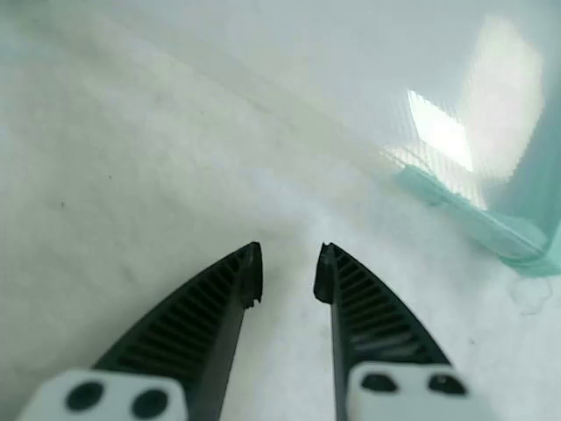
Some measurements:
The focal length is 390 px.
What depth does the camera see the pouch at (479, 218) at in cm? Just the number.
14.8
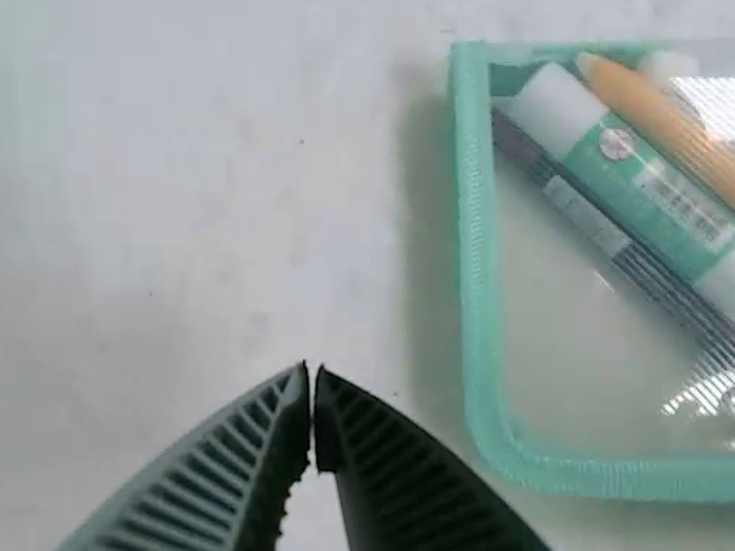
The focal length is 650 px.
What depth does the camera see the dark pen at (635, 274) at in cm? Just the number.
22.5
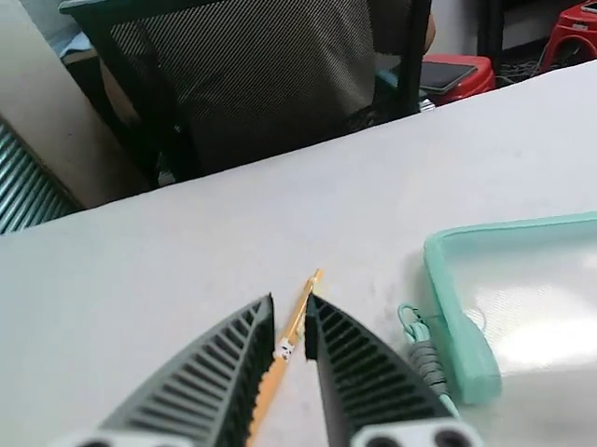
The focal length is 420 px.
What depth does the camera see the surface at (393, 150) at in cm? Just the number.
41.1
